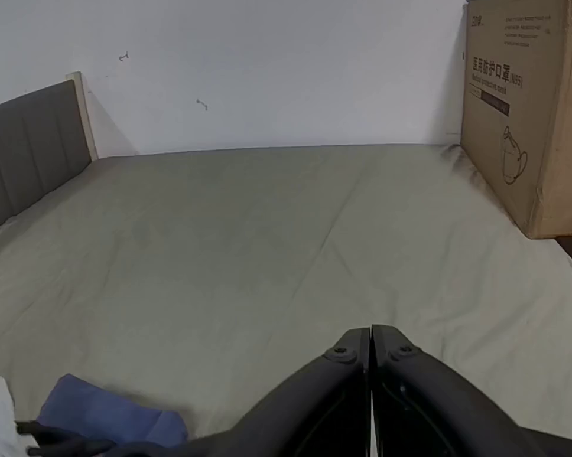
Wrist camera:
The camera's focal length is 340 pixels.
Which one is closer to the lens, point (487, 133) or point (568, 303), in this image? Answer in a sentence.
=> Between point (487, 133) and point (568, 303), the one closer to the camera is point (568, 303).
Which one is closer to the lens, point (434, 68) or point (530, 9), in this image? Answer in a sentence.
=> Between point (434, 68) and point (530, 9), the one closer to the camera is point (530, 9).
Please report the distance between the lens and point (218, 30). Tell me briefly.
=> The depth at point (218, 30) is 40.3 in.
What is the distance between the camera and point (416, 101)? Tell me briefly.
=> The distance from the camera to point (416, 101) is 39.5 in.
